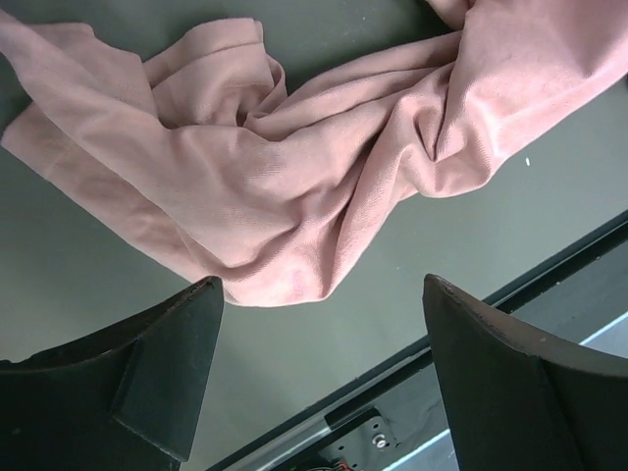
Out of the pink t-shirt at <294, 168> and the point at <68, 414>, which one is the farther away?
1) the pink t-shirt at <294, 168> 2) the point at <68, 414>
1
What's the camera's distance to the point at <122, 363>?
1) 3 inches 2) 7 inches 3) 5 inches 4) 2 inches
1
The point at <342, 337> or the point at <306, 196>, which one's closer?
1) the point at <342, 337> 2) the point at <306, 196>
2
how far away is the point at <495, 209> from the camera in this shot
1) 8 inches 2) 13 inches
2
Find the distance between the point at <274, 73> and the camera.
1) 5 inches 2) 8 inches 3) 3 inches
2
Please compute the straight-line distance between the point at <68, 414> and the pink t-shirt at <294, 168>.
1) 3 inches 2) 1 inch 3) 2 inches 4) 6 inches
4
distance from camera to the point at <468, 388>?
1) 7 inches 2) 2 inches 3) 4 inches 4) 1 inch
3
